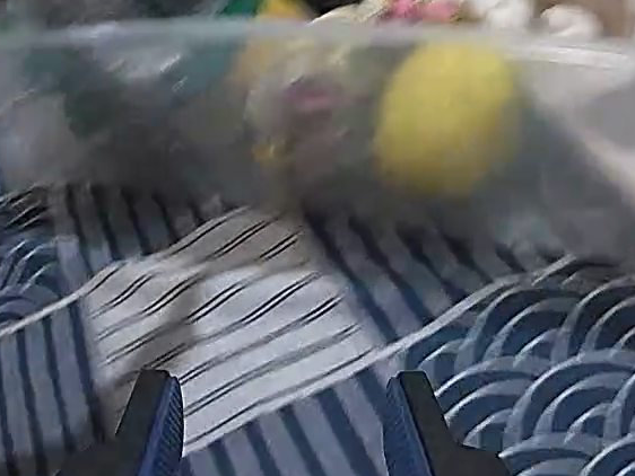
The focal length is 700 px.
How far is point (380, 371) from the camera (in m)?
0.18
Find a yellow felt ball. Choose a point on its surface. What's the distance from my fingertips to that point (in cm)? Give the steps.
Where the fingertips would meet: pixel (281, 418), depth ≈ 12.9 cm
Yellow felt ball: pixel (450, 99), depth ≈ 16.4 cm
Ahead = object depth - fingertip depth = 16.4 - 12.9 = 3.5 cm
Right of the fingertips ≈ 4.1 cm
Down from the fingertips ≈ -6.7 cm
Straight-line distance = √(ahead² + right² + down²) = √(3.5² + 4.1² + (-6.7)²) = 8.6 cm
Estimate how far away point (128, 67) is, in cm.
19.8
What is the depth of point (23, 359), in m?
0.22
